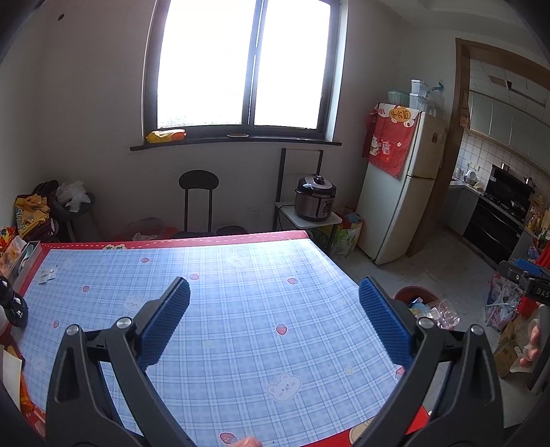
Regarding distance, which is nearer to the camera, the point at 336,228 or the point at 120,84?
the point at 120,84

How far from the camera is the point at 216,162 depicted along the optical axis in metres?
1.339

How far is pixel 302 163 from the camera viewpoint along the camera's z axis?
1.614 metres

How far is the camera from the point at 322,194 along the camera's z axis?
4.394ft

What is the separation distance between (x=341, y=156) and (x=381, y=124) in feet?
1.527

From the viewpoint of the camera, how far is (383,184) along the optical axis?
156.6 cm

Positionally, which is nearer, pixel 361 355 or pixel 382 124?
pixel 361 355

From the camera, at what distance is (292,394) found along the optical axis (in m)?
0.296

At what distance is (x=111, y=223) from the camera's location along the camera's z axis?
118.1 cm

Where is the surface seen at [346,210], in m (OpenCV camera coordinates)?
(0.687, -0.098, 1.968)

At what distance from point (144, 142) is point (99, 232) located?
75.8 centimetres

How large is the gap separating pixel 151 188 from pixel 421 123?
191.1cm

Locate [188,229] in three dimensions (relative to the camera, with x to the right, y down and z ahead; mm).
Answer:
(-640, 67, 1482)

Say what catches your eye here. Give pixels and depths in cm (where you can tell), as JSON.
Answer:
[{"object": "black chair", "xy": [199, 203], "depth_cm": 142.2}, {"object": "small white scrap", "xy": [46, 274]}, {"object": "pressure cooker", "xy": [314, 203], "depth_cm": 137.0}, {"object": "blue checked tablecloth", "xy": [240, 309], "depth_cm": 46.6}]

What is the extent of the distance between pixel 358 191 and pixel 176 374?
2.049 m

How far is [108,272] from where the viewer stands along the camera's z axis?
0.477 meters

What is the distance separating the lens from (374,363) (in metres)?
0.339

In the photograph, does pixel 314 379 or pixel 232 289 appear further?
pixel 232 289
